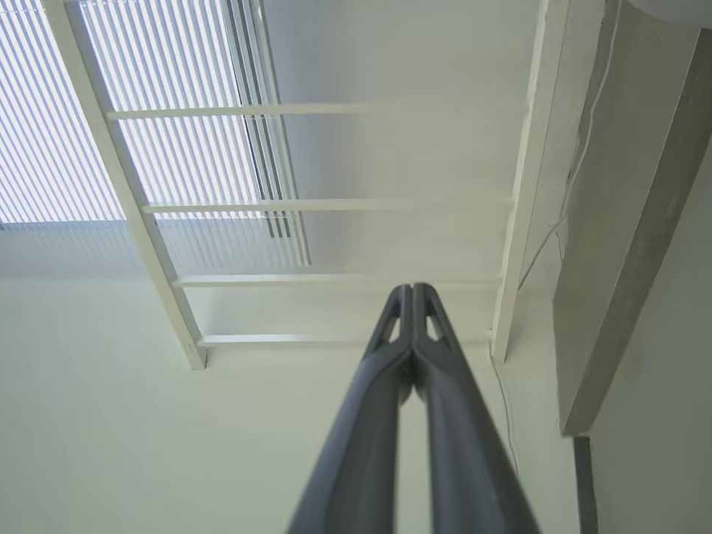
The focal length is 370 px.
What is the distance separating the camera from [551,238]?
39.21 inches

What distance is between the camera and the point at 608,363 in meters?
0.764

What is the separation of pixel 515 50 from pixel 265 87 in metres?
0.592

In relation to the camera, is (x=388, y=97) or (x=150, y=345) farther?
(x=150, y=345)

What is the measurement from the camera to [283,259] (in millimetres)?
1137

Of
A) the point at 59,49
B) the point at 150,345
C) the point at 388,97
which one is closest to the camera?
the point at 59,49

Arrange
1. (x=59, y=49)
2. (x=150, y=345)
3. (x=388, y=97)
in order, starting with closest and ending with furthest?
(x=59, y=49)
(x=388, y=97)
(x=150, y=345)

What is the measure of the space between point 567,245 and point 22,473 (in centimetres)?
165.9

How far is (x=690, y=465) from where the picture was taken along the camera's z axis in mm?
543

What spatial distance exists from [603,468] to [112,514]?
1307 millimetres

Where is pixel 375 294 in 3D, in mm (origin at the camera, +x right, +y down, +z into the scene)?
(60, 83, 1072)

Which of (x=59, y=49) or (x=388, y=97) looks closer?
(x=59, y=49)

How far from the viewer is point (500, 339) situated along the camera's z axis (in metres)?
0.934

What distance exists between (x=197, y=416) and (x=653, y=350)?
1.154 metres

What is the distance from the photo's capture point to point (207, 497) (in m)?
1.006

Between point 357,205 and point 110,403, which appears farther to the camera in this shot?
point 110,403

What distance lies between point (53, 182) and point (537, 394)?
1.572m

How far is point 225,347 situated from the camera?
3.706 ft

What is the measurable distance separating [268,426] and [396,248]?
0.622 m

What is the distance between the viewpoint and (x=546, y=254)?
1.000m

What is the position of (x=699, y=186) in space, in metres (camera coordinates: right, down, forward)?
(0.568, -0.135, 0.523)

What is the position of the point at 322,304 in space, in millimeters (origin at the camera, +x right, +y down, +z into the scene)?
(-94, 111, 1088)

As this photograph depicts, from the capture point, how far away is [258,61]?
2.688 feet
